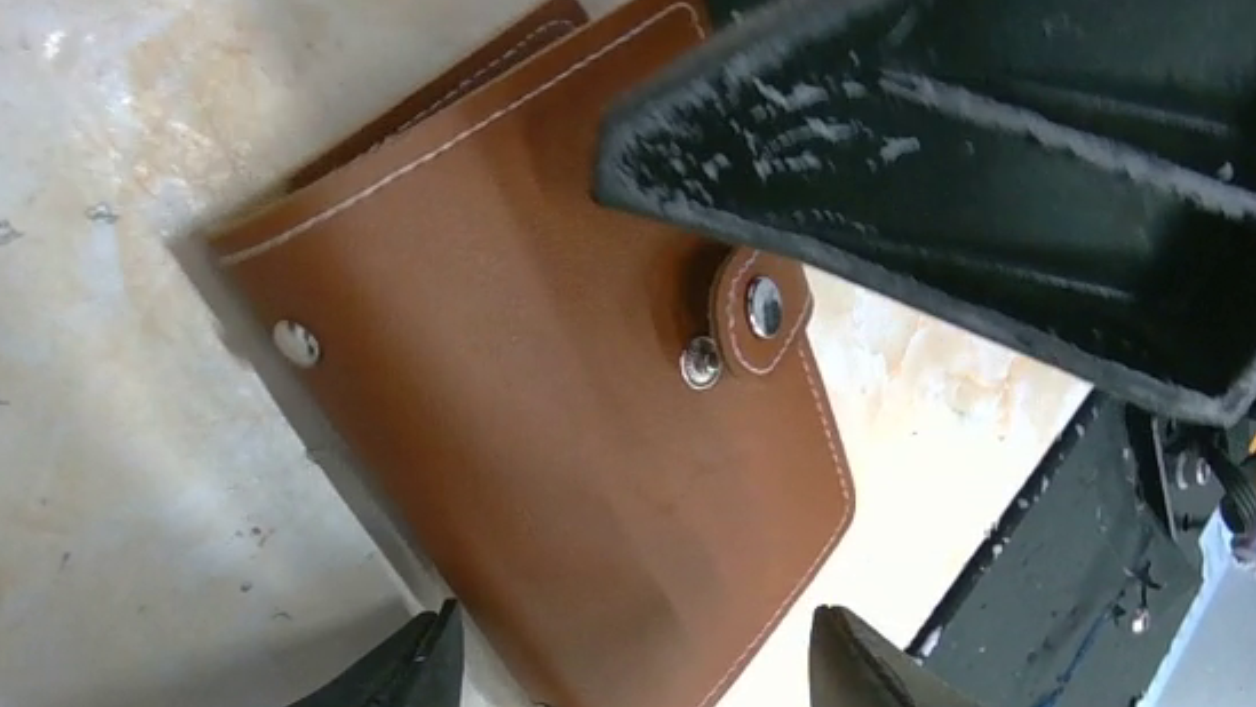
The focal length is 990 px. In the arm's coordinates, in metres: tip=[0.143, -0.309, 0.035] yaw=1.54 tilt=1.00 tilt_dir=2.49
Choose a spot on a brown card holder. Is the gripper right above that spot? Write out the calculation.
Brown card holder: pixel (579, 417)
Where the gripper would land: (595, 621)
Gap right in the picture ≈ -0.006 m
Gap up in the picture ≈ 0.032 m
Picture right, in the arm's axes = (cos(yaw), sin(yaw)) = (cos(1.54), sin(1.54)) = (0.031, 1.000)
Picture up, in the arm's axes = (-sin(yaw), cos(yaw)) = (-1.000, 0.031)
Move = gap right × picture right + gap up × picture up = -0.006 × (0.031, 1.000) + 0.032 × (-1.000, 0.031) = (-0.032, -0.005) m
Target = tip + move = (0.143, -0.309) + (-0.032, -0.005) = (0.111, -0.314) m
Distance to move = √((-0.032)² + (-0.005)²) = 0.032 m
Lined up (within 0.02 m)? 0.032 ≥ 0.02, so no
